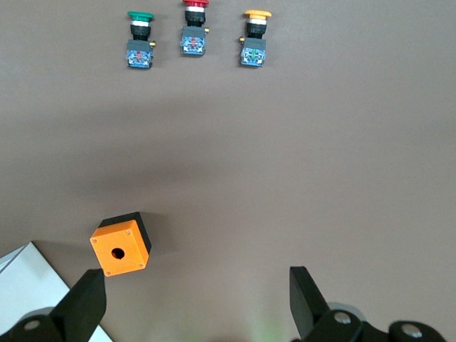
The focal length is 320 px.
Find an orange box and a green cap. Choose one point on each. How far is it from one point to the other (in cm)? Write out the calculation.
Orange box: pixel (121, 243), depth ~ 50.9 cm
Green cap: pixel (137, 15), depth ~ 44.1 cm
Difference across the image ~ 34.2 cm
Depth difference = 50.9 - 44.1 = 6.8 cm
Straight-line distance = sqrt(difference across the image**2 + depth difference**2) = sqrt(34.2**2 + 6.8**2) = 34.9 cm
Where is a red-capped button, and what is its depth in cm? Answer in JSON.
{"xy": [198, 2], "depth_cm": 43.7}
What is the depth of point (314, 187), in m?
0.555
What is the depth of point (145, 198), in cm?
55.4
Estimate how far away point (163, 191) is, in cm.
55.1
